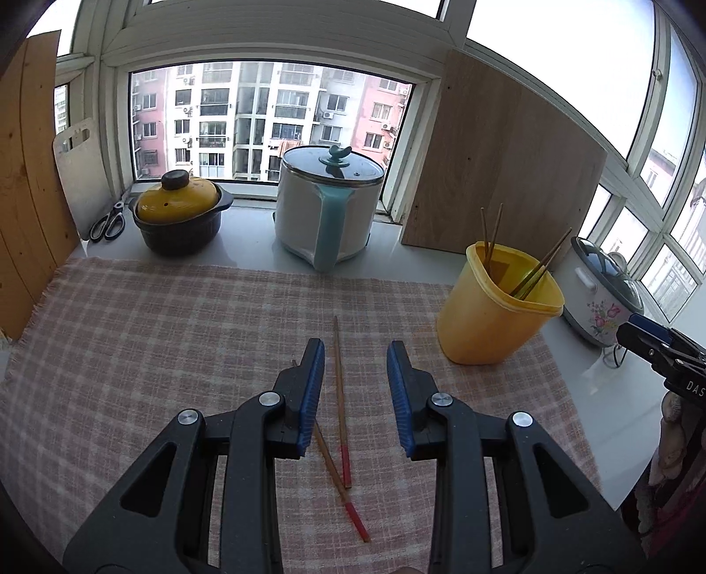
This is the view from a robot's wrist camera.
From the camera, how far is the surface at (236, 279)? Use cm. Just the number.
37.4
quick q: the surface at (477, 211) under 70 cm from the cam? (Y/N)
Y
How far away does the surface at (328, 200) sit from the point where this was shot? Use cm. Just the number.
33.4
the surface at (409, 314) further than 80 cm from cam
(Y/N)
N
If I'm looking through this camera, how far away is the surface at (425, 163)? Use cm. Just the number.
45.4
